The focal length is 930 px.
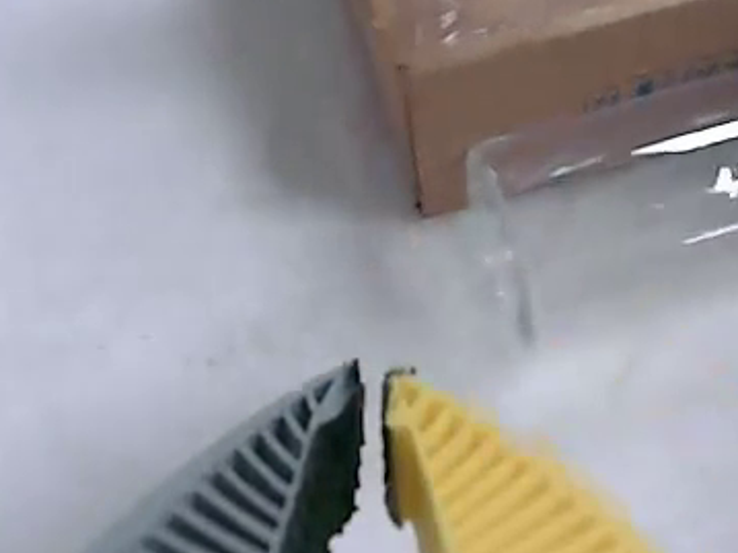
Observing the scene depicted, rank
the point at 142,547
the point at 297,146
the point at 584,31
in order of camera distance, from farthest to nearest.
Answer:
1. the point at 297,146
2. the point at 584,31
3. the point at 142,547

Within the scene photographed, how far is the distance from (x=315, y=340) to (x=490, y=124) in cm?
5.7

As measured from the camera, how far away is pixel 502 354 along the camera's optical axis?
18.7 cm

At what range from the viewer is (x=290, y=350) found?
19.3cm

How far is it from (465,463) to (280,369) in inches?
3.67

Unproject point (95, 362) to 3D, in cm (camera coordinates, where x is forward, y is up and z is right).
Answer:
(19.7, -1.7, -5.6)

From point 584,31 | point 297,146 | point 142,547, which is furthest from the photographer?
point 297,146

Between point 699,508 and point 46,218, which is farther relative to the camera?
point 46,218

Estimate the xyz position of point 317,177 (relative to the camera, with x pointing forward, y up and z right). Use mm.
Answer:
(208, 22, -12)

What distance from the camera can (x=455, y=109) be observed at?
180 mm

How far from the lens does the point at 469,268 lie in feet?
0.638

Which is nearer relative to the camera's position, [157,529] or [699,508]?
[157,529]

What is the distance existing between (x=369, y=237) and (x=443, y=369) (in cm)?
3.3

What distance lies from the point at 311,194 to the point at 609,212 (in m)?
0.066

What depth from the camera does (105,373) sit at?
0.196 metres

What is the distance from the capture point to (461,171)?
0.198m

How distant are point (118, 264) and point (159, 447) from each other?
0.137ft

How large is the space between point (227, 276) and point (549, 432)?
0.075 meters

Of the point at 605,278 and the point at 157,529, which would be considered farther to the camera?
the point at 605,278

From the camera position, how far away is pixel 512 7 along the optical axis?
218 millimetres

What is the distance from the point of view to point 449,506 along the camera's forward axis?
0.098 meters

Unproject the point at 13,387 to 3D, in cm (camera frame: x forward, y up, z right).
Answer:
(19.7, -2.2, -7.2)

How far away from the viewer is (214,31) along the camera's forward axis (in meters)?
0.230
